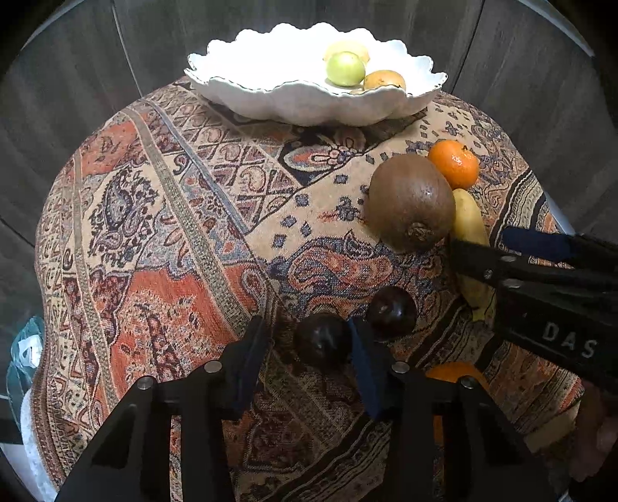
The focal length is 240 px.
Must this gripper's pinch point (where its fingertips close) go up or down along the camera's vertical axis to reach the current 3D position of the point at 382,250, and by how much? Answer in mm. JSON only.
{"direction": "up", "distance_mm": 42}

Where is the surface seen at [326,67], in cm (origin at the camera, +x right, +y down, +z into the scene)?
(2.5, -23.0, 21.1)

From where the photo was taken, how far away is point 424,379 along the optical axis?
66mm

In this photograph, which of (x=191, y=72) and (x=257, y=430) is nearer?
(x=257, y=430)

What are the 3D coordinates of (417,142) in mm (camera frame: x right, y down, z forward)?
(112, -121, 199)

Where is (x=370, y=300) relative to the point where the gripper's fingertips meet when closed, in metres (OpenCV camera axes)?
(0.037, -0.013, 0.001)

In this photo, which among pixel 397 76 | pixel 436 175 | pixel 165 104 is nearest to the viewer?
pixel 436 175

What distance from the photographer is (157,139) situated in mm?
192

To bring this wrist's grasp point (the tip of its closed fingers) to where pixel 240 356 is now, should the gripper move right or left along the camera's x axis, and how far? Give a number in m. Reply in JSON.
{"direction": "left", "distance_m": 0.024}

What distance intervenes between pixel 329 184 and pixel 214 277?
0.103 meters

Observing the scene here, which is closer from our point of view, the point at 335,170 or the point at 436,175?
the point at 436,175

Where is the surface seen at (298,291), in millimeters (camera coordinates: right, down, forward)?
(-4, 16, 133)

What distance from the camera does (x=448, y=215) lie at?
0.382ft

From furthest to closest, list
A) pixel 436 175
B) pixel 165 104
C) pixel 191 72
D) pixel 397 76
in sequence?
pixel 165 104 → pixel 397 76 → pixel 191 72 → pixel 436 175

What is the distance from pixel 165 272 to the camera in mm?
134

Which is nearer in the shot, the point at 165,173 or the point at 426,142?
the point at 165,173

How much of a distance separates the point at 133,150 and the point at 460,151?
12.53 inches

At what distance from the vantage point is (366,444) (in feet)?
0.318

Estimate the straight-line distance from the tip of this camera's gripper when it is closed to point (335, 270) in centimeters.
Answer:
3.6

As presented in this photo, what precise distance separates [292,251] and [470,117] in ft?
1.109

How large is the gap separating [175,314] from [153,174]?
0.441 ft

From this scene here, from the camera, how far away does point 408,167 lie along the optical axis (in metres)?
0.120

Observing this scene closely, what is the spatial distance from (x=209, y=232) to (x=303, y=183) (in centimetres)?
7.5

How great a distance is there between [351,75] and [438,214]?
0.693ft

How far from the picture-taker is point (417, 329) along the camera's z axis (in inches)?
4.91

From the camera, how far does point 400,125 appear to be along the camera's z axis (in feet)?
0.688

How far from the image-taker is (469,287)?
0.399 ft
